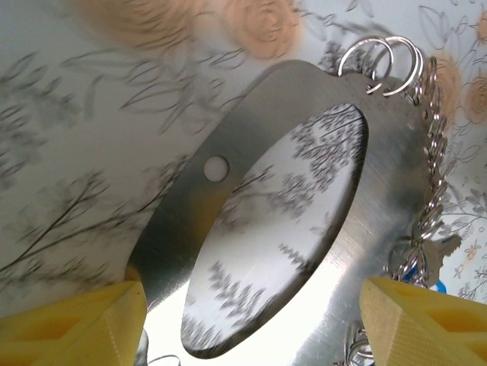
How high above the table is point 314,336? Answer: 0.0cm.
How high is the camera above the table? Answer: 9.4cm.
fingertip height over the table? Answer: 1.8cm.
